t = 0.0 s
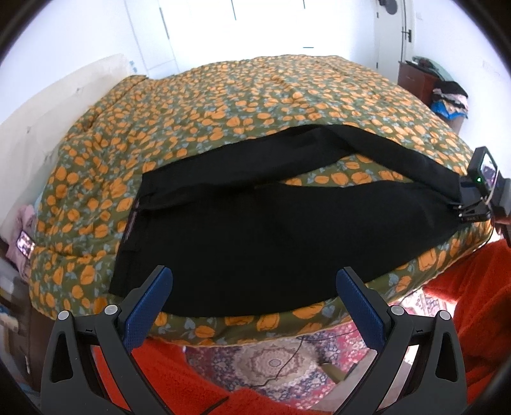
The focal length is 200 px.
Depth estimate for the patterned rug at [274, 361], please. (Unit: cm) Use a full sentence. The patterned rug at [274, 361] appears at a camera distance of 54.5 centimeters.
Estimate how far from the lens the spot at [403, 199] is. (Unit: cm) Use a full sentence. Looking through the camera, the spot at [403, 199] is about 30.0 centimeters away.
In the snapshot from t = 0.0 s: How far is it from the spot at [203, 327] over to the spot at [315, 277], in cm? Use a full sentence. The straight-line distance between the spot at [203, 327] and the spot at [315, 277] is 18.6 centimeters.
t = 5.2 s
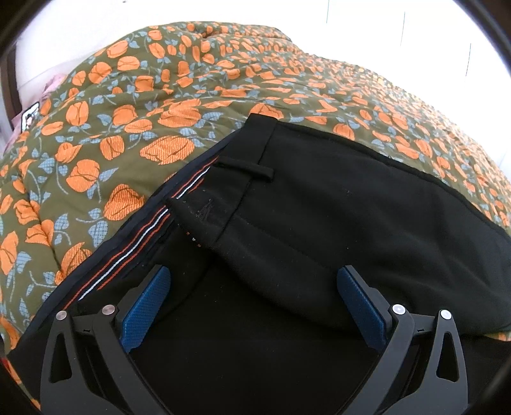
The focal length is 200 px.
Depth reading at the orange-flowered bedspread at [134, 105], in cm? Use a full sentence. Relative to the camera, the orange-flowered bedspread at [134, 105] sits at a depth of 24.5 centimeters.
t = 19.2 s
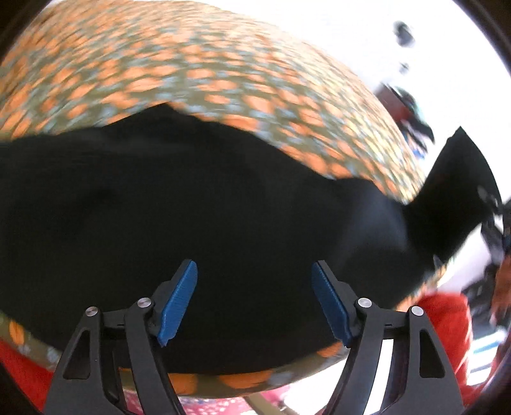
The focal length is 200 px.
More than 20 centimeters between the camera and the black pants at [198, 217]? No
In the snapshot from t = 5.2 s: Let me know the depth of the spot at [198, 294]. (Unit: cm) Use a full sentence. Looking through the camera, the spot at [198, 294] is about 11.0 centimeters away.
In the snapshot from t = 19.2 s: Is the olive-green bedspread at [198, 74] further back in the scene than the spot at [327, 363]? Yes
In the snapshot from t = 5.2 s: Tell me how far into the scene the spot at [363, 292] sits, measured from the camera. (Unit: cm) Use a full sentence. The image puts the spot at [363, 292] at a depth of 7.8 centimeters.
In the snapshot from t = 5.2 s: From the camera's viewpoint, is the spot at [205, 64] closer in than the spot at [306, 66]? Yes
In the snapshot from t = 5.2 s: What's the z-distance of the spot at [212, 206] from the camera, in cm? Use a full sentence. Looking through the camera, the spot at [212, 206] is about 12.3 centimeters away.
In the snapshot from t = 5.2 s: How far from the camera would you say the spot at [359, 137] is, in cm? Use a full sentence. The distance from the camera to the spot at [359, 137] is 22.8 centimeters.
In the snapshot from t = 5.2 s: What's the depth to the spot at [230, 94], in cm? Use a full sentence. The z-distance from the camera to the spot at [230, 94] is 30.5 centimeters.
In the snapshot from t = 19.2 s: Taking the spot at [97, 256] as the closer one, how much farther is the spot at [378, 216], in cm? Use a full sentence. Behind the spot at [97, 256], at a greater camera distance, sits the spot at [378, 216], by 11.9 centimeters.
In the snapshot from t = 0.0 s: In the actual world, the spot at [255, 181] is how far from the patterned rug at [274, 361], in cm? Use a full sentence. The distance from the spot at [255, 181] to the patterned rug at [274, 361] is 60.9 centimeters.
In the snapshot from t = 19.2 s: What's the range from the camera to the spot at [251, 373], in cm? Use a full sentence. The spot at [251, 373] has a depth from the camera of 11.0 centimeters.
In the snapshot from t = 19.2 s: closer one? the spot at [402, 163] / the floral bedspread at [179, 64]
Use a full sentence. Weighing the spot at [402, 163] against the floral bedspread at [179, 64] for camera distance, the nearer is the floral bedspread at [179, 64].
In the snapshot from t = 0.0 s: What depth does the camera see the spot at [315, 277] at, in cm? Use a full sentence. Relative to the camera, the spot at [315, 277] sits at a depth of 26.3 centimeters.
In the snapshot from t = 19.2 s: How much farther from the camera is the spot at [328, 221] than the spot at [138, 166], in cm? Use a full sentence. The additional distance from the camera to the spot at [328, 221], beyond the spot at [138, 166], is 4.5 centimeters.
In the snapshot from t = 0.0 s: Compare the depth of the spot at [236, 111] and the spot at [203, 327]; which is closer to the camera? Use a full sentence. Of the spot at [236, 111] and the spot at [203, 327], the lower depth value goes to the spot at [203, 327].
